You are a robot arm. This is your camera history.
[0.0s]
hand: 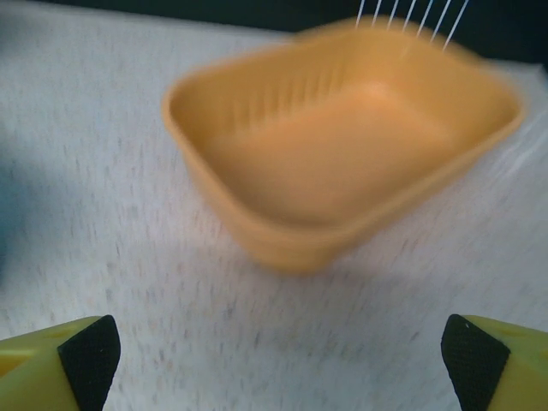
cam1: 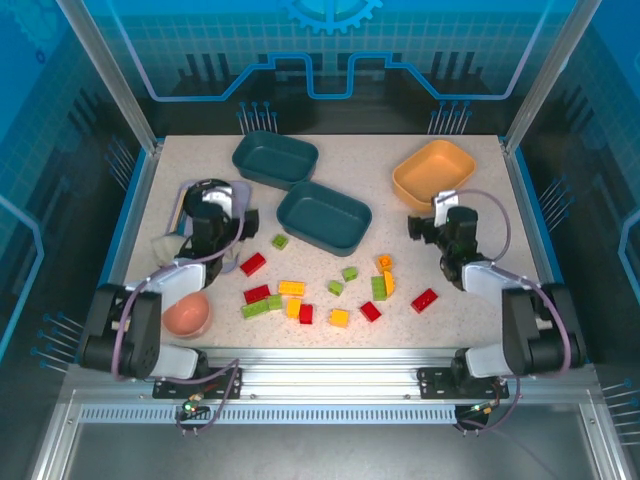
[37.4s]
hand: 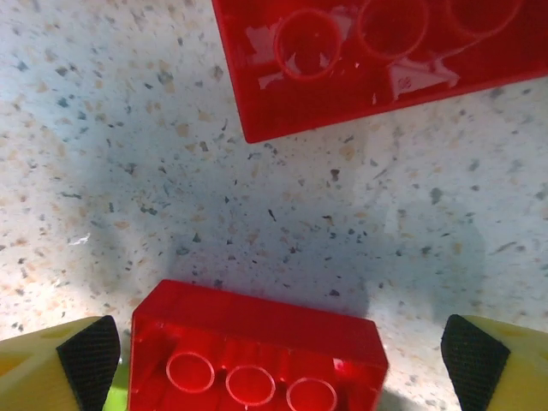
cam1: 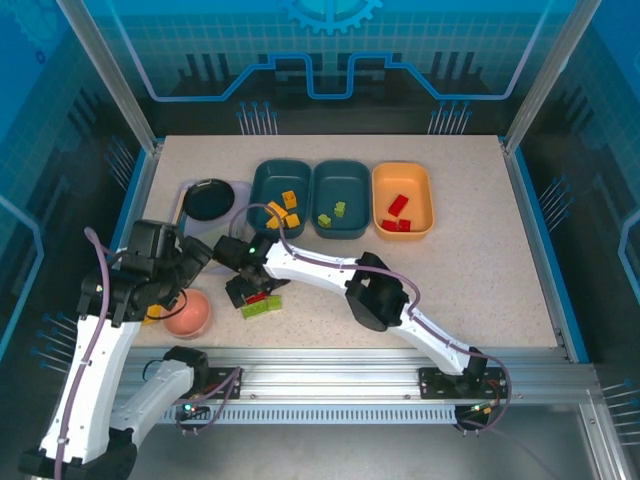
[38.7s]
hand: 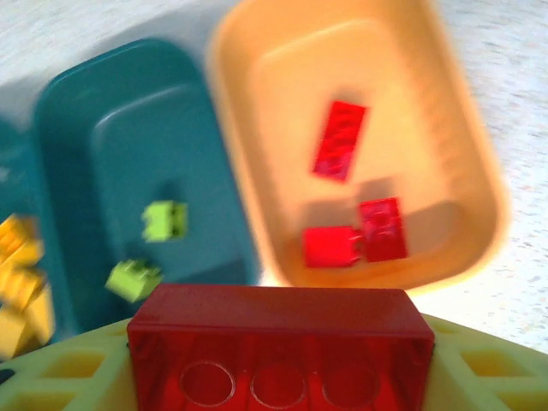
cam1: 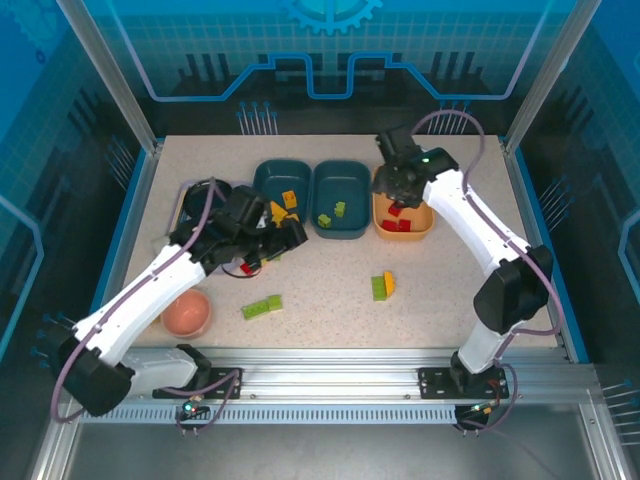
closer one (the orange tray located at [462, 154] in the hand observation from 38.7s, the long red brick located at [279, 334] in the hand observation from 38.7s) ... long red brick
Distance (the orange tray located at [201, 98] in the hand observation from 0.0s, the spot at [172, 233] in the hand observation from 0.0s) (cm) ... 10.1
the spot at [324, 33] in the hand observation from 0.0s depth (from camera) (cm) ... 28.3
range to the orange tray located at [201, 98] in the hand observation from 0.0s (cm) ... 24.8
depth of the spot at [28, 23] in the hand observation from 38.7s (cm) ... 37.1
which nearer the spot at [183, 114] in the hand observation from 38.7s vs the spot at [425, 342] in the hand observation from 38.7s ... spot at [425, 342] in the hand observation from 38.7s
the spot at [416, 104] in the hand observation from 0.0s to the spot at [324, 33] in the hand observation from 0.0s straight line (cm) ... 11.4
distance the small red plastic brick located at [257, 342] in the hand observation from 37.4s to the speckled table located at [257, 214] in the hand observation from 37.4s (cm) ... 3.4
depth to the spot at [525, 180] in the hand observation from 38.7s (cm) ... 26.8
